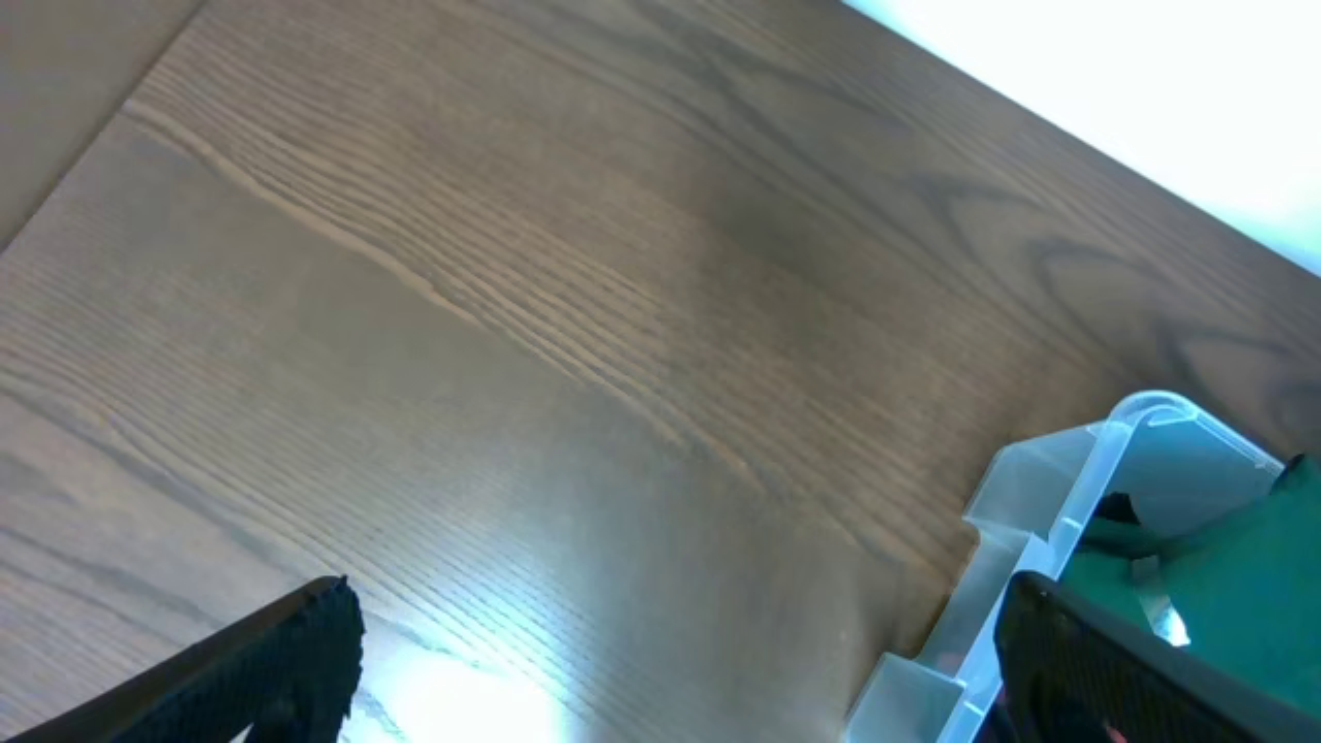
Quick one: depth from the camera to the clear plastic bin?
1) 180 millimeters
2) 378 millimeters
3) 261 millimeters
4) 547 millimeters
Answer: 2) 378 millimeters
